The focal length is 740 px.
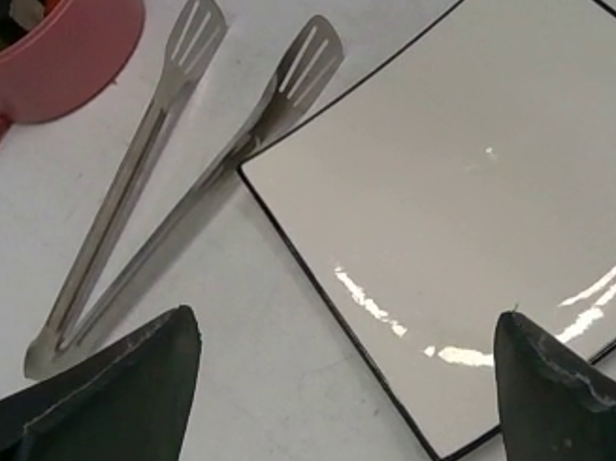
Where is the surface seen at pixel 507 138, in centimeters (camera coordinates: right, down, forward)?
(10.4, -4.8, 37.7)

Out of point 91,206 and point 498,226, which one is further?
point 91,206

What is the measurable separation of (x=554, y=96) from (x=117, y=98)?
319 mm

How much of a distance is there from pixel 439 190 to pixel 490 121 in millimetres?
47

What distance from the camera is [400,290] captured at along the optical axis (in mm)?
361

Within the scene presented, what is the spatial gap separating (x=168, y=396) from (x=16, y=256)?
0.423 meters

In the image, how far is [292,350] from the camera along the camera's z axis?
0.388m

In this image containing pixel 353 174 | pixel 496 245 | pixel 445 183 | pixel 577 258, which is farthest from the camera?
pixel 353 174

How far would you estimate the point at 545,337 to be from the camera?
4.82 inches

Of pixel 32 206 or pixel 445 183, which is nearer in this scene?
pixel 445 183

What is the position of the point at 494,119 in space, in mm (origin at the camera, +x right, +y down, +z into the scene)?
(99, -59, 386)

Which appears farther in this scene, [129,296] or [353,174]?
[129,296]

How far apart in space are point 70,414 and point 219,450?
0.301 m

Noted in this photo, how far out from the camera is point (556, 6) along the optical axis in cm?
39.7

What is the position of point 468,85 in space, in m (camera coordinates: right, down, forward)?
(0.088, -0.080, 0.402)

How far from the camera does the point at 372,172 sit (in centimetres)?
40.1

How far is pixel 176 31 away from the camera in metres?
0.512

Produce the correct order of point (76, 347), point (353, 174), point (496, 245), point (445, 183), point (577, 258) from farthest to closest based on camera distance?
point (76, 347) → point (353, 174) → point (445, 183) → point (496, 245) → point (577, 258)

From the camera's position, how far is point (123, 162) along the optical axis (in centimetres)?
49.5

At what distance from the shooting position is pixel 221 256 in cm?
44.0

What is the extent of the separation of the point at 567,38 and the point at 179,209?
9.70 inches

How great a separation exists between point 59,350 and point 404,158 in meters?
0.231

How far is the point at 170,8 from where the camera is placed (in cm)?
57.6
